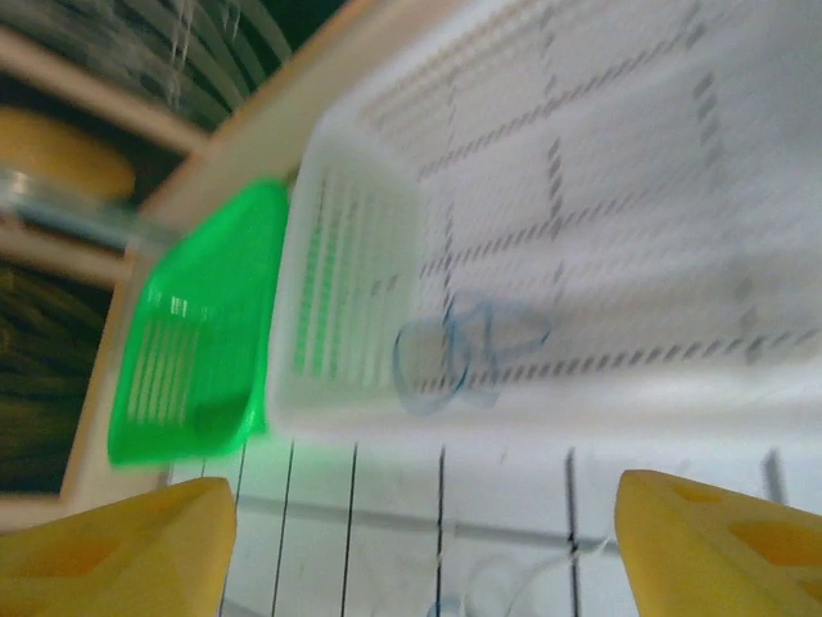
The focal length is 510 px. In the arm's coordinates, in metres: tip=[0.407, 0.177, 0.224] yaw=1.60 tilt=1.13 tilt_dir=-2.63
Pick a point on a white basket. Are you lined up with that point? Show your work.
White basket: pixel (555, 225)
Going straight down, the gripper lands at: (749, 534)
Gap right in the image: about -0.060 m
Gap up in the image: about 0.196 m
Image right, in the arm's axes = (cos(yaw), sin(yaw)) = (cos(1.60), sin(1.60)) = (-0.029, 1.000)
Image up, in the arm's axes = (-sin(yaw), cos(yaw)) = (-1.000, -0.029)
Move = gap right * image right + gap up * image up = -0.060 * (-0.029, 1.000) + 0.196 * (-1.000, -0.029) = (-0.194, -0.066) m
Target = tip + move = (0.407, 0.177) + (-0.194, -0.066) = (0.213, 0.111) m
Length of the move = sqrt((-0.194)^2 + (-0.066)^2) = 0.205 m
Lined up (within 0.02 m)? 0.205 >= 0.02, so no
